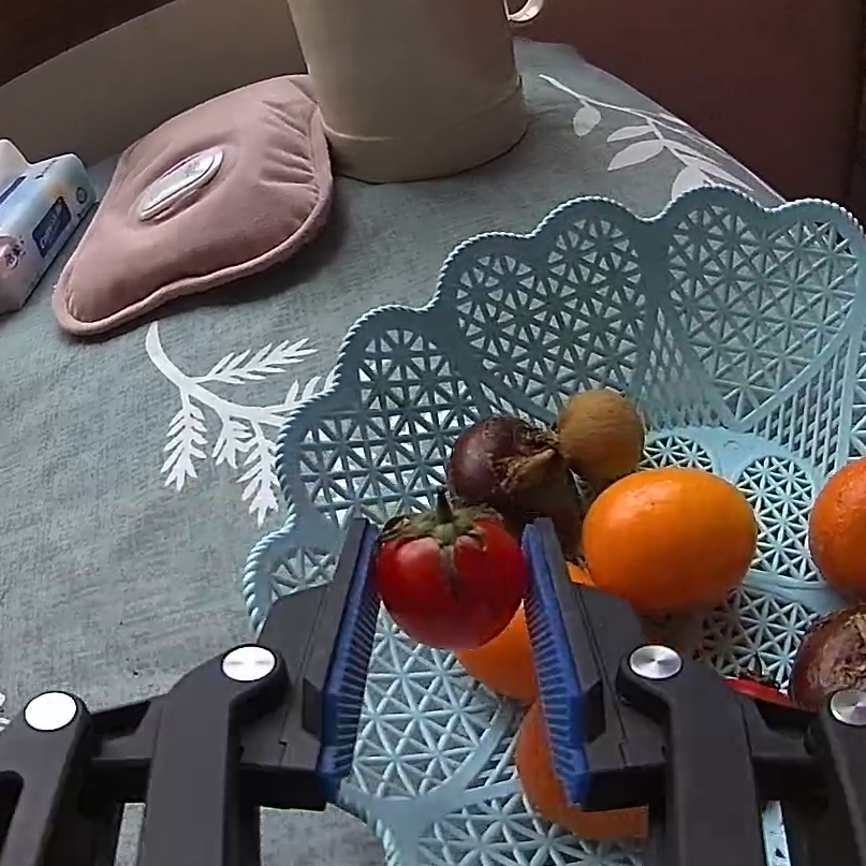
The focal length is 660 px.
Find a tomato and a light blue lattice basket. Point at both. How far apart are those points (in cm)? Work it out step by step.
Tomato: pixel (450, 570), depth ≈ 10.2 cm
Light blue lattice basket: pixel (772, 347), depth ≈ 20.1 cm
Gap across the image ≈ 11.5 cm
Depth gap = 20.1 - 10.2 = 9.9 cm
Total distance = √(gap across the image² + depth gap²) = √(11.5² + 9.9²) = 15.2 cm
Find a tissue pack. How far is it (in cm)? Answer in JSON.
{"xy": [26, 211], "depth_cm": 36.9}
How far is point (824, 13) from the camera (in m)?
0.63
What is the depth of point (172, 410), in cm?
26.2
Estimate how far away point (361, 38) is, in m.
0.31
